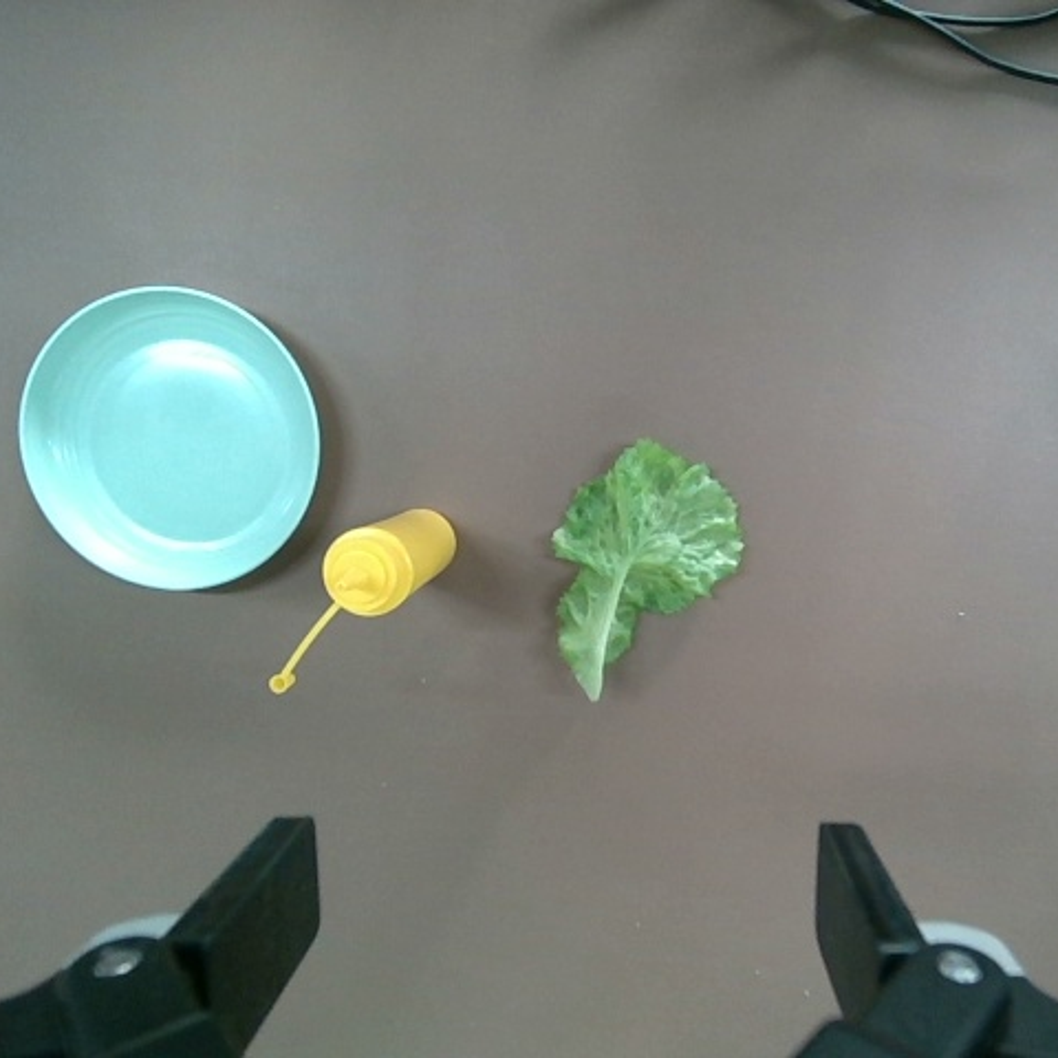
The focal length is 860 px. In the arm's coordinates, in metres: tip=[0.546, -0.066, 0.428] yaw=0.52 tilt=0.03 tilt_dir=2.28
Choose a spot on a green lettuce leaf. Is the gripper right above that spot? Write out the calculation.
Green lettuce leaf: at (653, 538)
Spot straight below the gripper: (613, 570)
Error right in the picture ≈ 0.027 m
Error up in the picture ≈ 0.020 m
Picture right, in the arm's axes = (cos(yaw), sin(yaw)) = (cos(0.52), sin(0.52)) = (0.868, 0.497)
Picture up, in the arm's axes = (-sin(yaw), cos(yaw)) = (-0.497, 0.868)
Move = error right × picture right + error up × picture up = 0.027 × (0.868, 0.497) + 0.020 × (-0.497, 0.868) = (0.013, 0.031) m
Goal = tip + move = (0.546, -0.066) + (0.013, 0.031) = (0.559, -0.035) m
Distance to move = √(0.013² + 0.031²) = 0.034 m
Lined up (within 0.02 m)? 0.034 ≥ 0.02, so no
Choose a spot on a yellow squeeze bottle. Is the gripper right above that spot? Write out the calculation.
Yellow squeeze bottle: at (378, 563)
Spot straight below the gripper: (613, 570)
Error right in the picture ≈ -0.119 m
Error up in the picture ≈ 0.022 m
Picture right, in the arm's axes = (cos(yaw), sin(yaw)) = (cos(0.52), sin(0.52)) = (0.868, 0.497)
Picture up, in the arm's axes = (-sin(yaw), cos(yaw)) = (-0.497, 0.868)
Move = error right × picture right + error up × picture up = -0.119 × (0.868, 0.497) + 0.022 × (-0.497, 0.868) = (-0.114, -0.040) m
Goal = tip + move = (0.546, -0.066) + (-0.114, -0.040) = (0.432, -0.106) m
Distance to move = √((-0.114)² + (-0.040)²) = 0.121 m
Lined up (within 0.02 m)? 0.121 ≥ 0.02, so no
